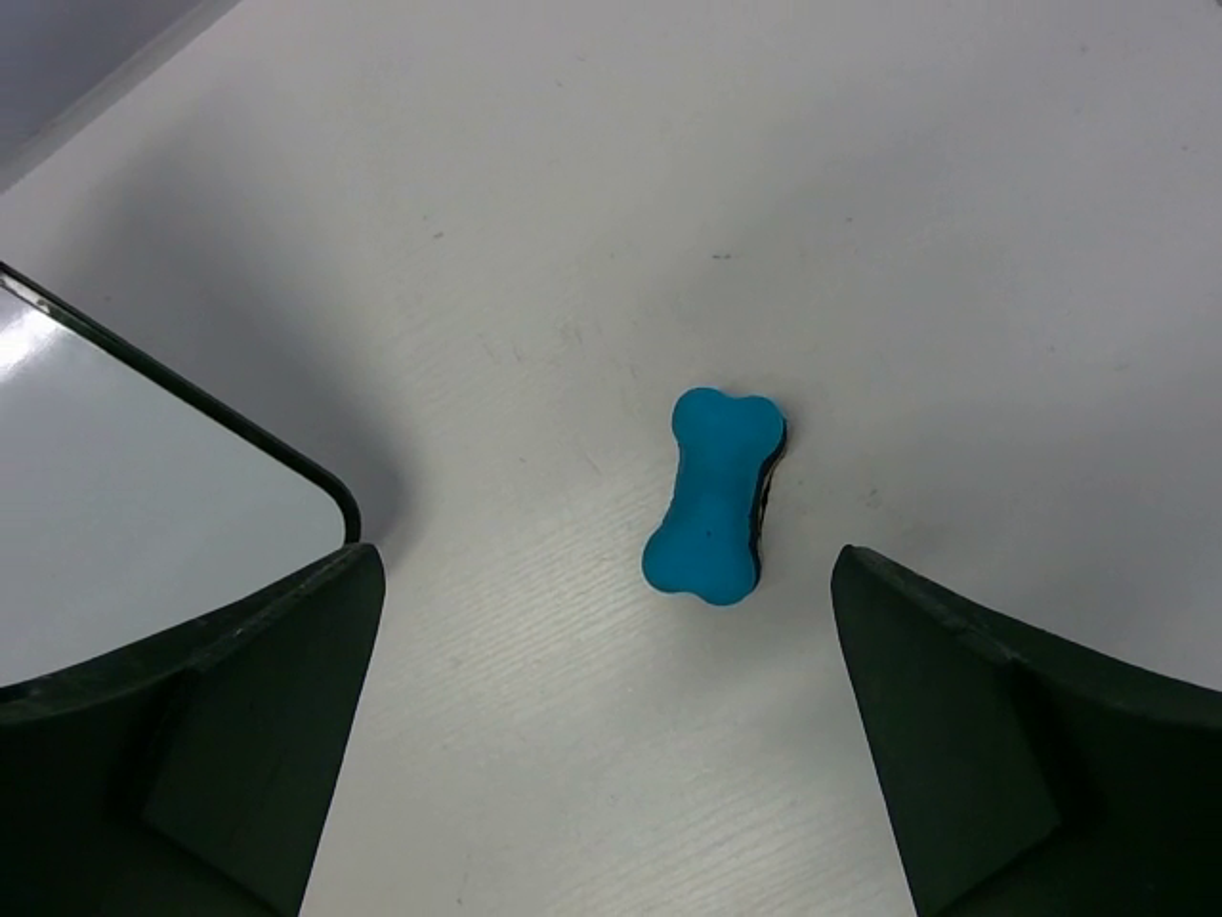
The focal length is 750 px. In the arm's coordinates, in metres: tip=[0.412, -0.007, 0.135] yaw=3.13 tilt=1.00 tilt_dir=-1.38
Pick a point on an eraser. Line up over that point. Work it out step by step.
Eraser: at (716, 493)
Going straight down, the gripper lands at: (691, 542)
Error right in the image: about 0.008 m
Error up in the image: about 0.016 m
Image right, in the arm's axes = (cos(yaw), sin(yaw)) = (cos(3.13), sin(3.13)) = (-1.000, 0.012)
Image up, in the arm's axes = (-sin(yaw), cos(yaw)) = (-0.012, -1.000)
Move = error right * image right + error up * image up = 0.008 * (-1.000, 0.012) + 0.016 * (-0.012, -1.000) = (-0.008, -0.016) m
New position = tip + move = (0.412, -0.007) + (-0.008, -0.016) = (0.404, -0.023) m
Length of the move = sqrt((-0.008)^2 + (-0.016)^2) = 0.018 m
Lined up before moving (within 0.02 m)? 0.018 < 0.02, so yes
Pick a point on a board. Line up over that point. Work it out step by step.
Board: at (134, 478)
Going straight down, the gripper lands at: (691, 542)
Error right in the image: about -0.185 m
Error up in the image: about 0.020 m
Image right, in the arm's axes = (cos(yaw), sin(yaw)) = (cos(3.13), sin(3.13)) = (-1.000, 0.012)
Image up, in the arm's axes = (-sin(yaw), cos(yaw)) = (-0.012, -1.000)
Move = error right * image right + error up * image up = -0.185 * (-1.000, 0.012) + 0.020 * (-0.012, -1.000) = (0.185, -0.022) m
New position = tip + move = (0.412, -0.007) + (0.185, -0.022) = (0.597, -0.029) m
Length of the move = sqrt(0.185^2 + (-0.022)^2) = 0.186 m
Lined up before moving (within 0.02 m)? 0.186 >= 0.02, so no
